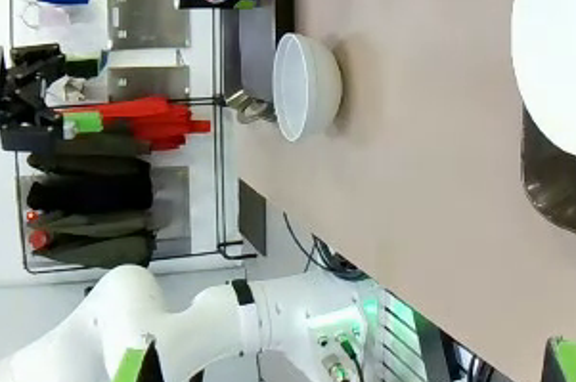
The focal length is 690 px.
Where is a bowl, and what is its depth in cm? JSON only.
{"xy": [305, 69], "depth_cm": 72.0}
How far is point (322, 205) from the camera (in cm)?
79.2
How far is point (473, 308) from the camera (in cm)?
50.0
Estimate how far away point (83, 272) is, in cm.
419.3
